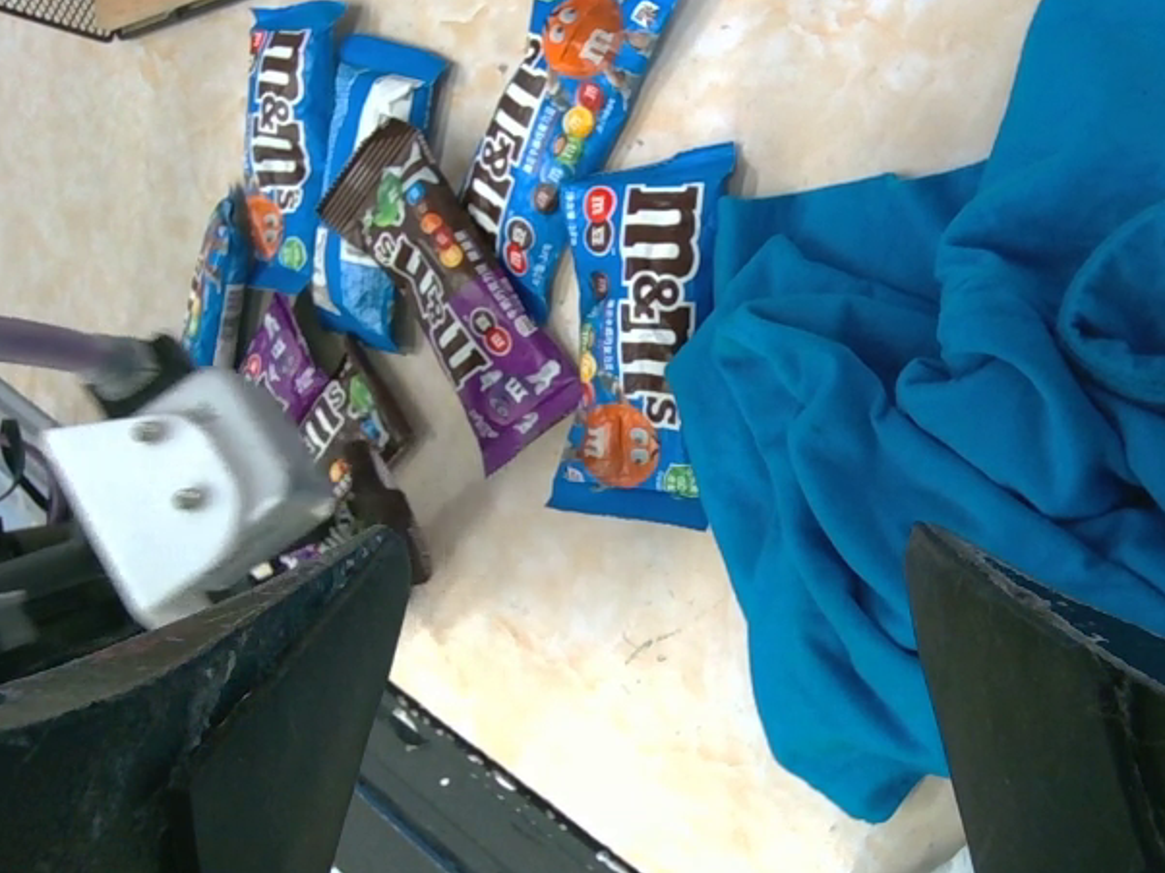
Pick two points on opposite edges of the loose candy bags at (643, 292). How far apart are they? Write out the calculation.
Actual size ≈ 12.5 cm
Edges: (627, 518), (653, 165)
Size in the image = sqrt((653 - 627)^2 + (518 - 165)^2) = 354 px
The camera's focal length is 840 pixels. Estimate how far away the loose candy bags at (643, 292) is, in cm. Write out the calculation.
Distance from the camera = focal length * actual size / size in the image = 840 * 12.5 / 354 = 29.7 cm
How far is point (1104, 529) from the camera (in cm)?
20.0
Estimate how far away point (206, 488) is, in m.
0.18
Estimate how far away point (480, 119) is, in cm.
34.7
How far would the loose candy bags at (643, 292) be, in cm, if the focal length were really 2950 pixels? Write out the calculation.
Distance from the camera = focal length * actual size / size in the image = 2950 * 12.5 / 354 = 104.2 cm
